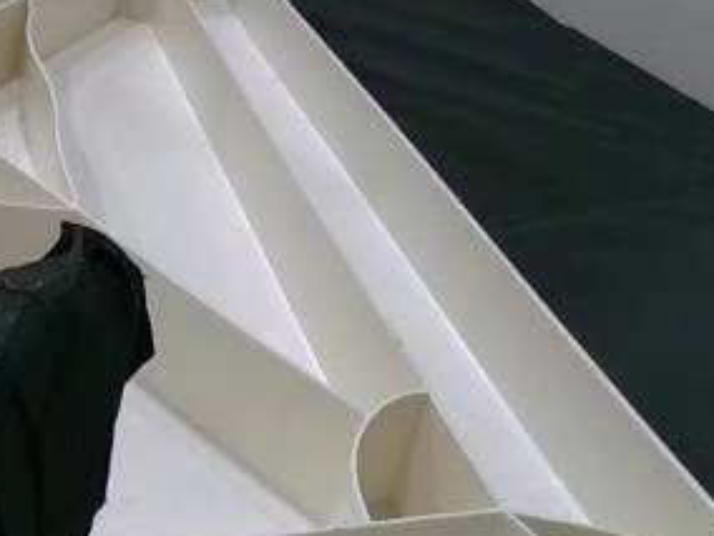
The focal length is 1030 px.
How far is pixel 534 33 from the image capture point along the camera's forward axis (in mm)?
664

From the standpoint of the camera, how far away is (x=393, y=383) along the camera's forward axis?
10.08 inches

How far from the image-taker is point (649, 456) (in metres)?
0.244

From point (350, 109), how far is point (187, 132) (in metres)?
0.066

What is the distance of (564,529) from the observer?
0.664ft

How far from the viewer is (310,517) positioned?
229 mm

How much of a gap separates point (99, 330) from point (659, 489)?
7.03 inches

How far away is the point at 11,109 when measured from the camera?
345mm

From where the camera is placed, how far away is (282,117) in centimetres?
41.4

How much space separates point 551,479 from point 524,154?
23.2 cm

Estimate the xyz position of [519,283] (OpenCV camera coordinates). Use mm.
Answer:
(47, 4, 295)

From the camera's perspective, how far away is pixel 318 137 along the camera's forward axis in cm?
40.4

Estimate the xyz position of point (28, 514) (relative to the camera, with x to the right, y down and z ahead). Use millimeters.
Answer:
(-24, 18, 78)

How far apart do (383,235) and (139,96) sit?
0.115 meters

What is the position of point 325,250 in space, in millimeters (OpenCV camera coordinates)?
(-9, -5, 293)

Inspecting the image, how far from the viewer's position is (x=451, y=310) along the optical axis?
1.035 feet

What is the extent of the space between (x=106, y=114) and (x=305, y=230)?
10.8 cm
